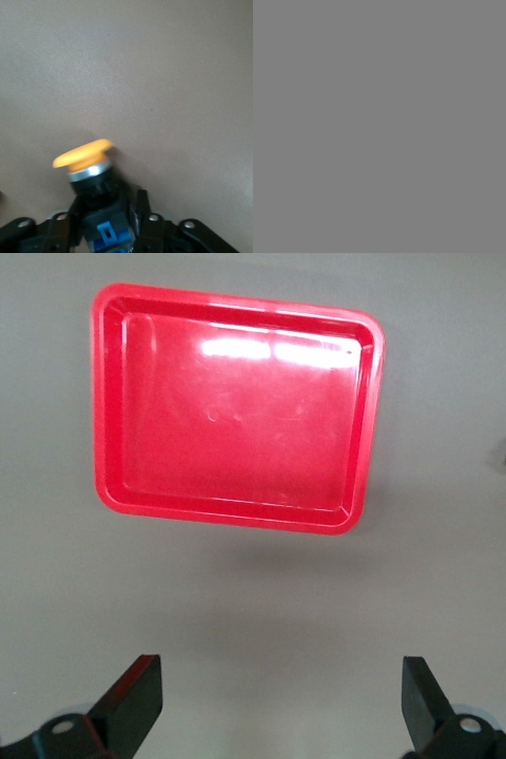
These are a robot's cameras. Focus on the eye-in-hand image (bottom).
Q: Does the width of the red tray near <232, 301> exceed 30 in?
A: no
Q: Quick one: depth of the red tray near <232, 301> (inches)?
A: 17.6
